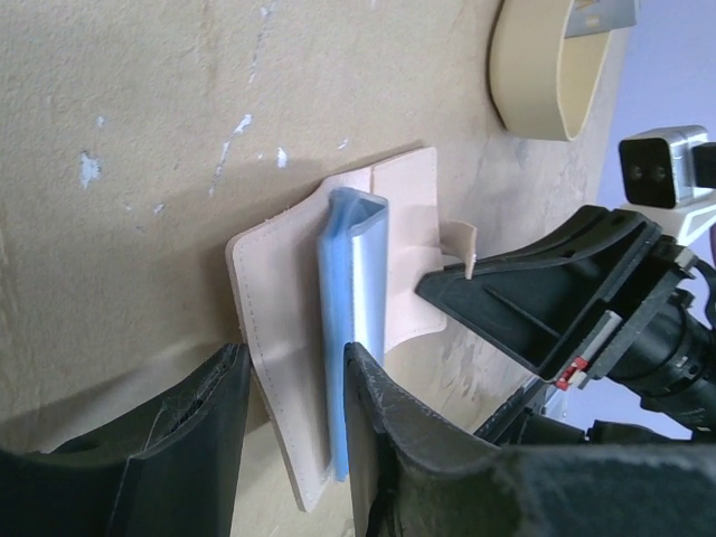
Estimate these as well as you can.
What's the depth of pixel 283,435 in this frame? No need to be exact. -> It's roughly 18 centimeters from the lens.
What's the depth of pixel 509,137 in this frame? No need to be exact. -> It's roughly 36 centimeters from the lens.
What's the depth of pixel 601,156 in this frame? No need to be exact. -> It's roughly 65 centimeters from the lens.
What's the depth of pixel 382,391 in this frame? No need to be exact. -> It's roughly 10 centimeters from the lens.
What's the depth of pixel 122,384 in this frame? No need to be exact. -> It's roughly 14 centimeters from the lens.
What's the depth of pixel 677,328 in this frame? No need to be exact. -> It's roughly 28 centimeters from the lens.
